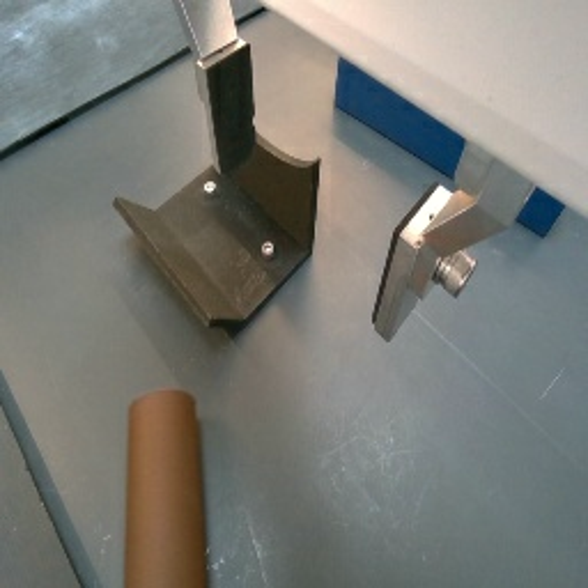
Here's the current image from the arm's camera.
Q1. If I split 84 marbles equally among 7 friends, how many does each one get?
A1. Each friend gets 12 marbles.

Q2. Can you tell me whether the spot at pixel (442, 497) or the spot at pixel (545, 295) is closer to the camera?
A2. the spot at pixel (442, 497)

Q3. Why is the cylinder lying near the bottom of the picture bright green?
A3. It's brown, not green.

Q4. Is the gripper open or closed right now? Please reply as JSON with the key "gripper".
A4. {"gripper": "open"}

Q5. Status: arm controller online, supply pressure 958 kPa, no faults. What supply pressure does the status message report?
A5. The reported supply pressure is 958 kPa.

Q6. What is the depth value of the spot at (230, 230), in mm?
A6. about 304 millimetres

Q7. The spot at pixel (550, 490) is how far from the camera, in mm?
A7. about 223 millimetres

Q8. The spot at (437, 150) — depth, in mm?
A8. about 341 millimetres

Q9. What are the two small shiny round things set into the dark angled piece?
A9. They are the metal heads of two screws.

